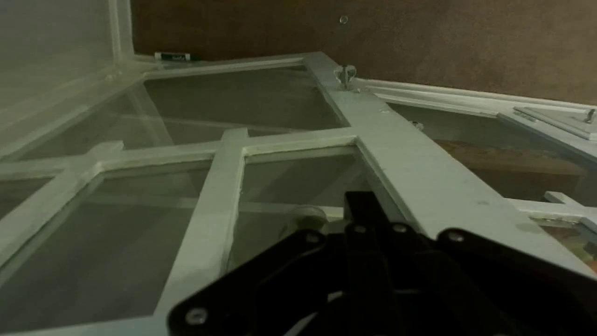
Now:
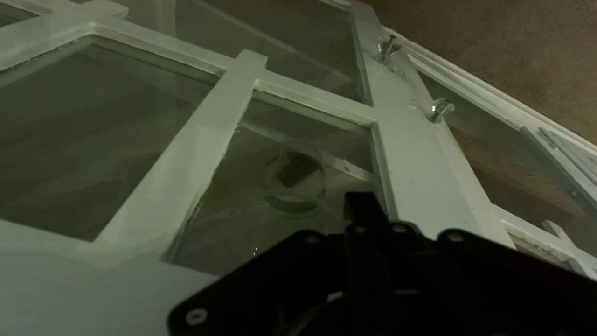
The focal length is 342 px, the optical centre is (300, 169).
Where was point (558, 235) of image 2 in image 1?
[562, 201]
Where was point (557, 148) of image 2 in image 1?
[537, 119]
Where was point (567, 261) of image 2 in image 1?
[579, 222]
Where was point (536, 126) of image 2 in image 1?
[509, 108]
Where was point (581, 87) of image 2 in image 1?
[533, 60]
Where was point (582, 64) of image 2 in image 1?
[523, 41]
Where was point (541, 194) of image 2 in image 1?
[538, 168]
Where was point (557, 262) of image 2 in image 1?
[570, 226]
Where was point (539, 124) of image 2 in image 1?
[511, 104]
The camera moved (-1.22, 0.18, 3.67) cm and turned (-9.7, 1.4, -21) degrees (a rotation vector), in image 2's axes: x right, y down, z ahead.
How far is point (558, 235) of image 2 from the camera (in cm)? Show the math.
Same point in image 1: (562, 201)
Lens distortion: small
With the camera's turn undone = (562, 201) rotated by (9.7, -1.4, 21) degrees = (526, 231)
Parallax in x = 526 - 558 = -32 px
Pixels from centre = 526 - 300 = 226 px
Depth = (focal length × move right - pixels from centre × move ahead) / parallax = (342 × (-1.22) - 226 × 3.67) / (-32) = (-417.24 - 829.42) / (-32) = -1246.66 / (-32) = 39.0 cm
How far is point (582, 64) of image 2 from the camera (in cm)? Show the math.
Same point in image 1: (523, 41)
Lens distortion: small
With the camera's turn undone = (523, 41) rotated by (9.7, -1.4, 21) degrees = (567, 69)
Parallax in x = 567 - 582 = -15 px
Pixels from centre = 567 - 300 = 267 px
Depth = (focal length × move right - pixels from centre × move ahead) / parallax = (342 × (-1.22) - 267 × 3.67) / (-15) = (-417.24 - 979.89) / (-15) = -1397.13 / (-15) = 93.1 cm
